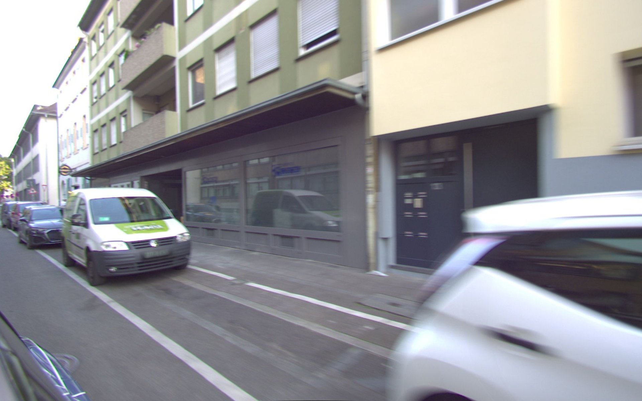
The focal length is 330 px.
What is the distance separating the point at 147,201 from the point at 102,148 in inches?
584

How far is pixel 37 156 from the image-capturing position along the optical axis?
41.3 m

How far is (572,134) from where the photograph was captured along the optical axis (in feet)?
12.9

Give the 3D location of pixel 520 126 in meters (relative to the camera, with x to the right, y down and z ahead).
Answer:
(2.77, -0.97, 4.52)

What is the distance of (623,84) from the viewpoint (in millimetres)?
3629

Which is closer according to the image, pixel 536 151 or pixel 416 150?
pixel 536 151

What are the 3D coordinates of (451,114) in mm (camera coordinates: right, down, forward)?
(1903, -1162, 4696)

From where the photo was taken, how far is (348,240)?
6448mm

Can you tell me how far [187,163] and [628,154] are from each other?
36.4 feet

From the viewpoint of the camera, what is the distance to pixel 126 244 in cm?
583

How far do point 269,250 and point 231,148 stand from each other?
123 inches

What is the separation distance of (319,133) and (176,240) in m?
3.50

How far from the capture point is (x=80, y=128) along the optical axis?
77.1 ft

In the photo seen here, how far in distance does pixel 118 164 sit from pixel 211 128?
8798 millimetres

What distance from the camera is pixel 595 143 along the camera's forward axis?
3803 mm

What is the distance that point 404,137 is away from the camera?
5607mm

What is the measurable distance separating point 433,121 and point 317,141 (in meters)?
2.73

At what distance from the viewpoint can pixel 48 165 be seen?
38.7 m

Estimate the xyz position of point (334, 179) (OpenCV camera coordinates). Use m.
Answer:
(0.37, -0.38, 6.72)

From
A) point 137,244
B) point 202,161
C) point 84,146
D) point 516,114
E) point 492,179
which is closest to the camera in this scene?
point 516,114

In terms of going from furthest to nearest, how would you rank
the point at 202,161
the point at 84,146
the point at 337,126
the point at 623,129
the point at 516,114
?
the point at 84,146
the point at 202,161
the point at 337,126
the point at 516,114
the point at 623,129

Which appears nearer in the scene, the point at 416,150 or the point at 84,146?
the point at 416,150

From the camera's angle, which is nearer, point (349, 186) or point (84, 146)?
point (349, 186)
